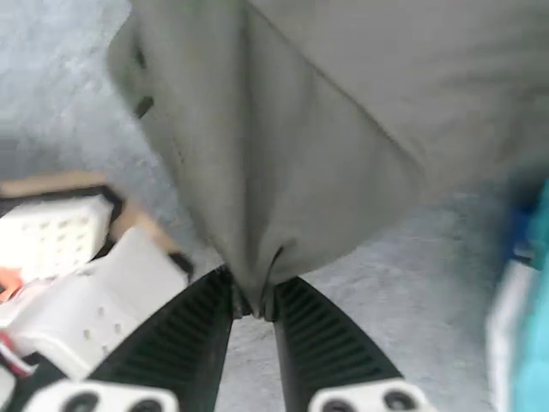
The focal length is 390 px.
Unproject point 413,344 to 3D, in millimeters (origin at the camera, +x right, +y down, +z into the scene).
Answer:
(83, 87, 246)

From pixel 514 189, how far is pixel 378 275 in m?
0.084

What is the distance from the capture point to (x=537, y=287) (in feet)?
0.555

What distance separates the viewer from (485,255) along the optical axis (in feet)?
0.712

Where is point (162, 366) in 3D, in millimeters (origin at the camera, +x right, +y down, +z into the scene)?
(-26, 35, 85)

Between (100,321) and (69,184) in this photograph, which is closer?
(100,321)

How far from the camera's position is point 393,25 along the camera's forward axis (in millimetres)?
160

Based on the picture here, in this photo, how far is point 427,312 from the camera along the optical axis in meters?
0.235

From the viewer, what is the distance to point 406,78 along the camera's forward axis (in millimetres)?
165

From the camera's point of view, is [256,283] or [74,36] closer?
[256,283]

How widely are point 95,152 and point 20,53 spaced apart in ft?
0.176

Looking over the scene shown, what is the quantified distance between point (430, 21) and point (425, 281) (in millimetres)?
138

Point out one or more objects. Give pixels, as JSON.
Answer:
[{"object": "olive shirt", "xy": [344, 146]}]

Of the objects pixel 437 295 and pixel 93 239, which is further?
pixel 437 295

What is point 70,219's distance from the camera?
195 millimetres

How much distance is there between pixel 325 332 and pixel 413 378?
0.646 ft

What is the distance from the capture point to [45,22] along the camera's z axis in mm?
171

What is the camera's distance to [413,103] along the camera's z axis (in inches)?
6.60
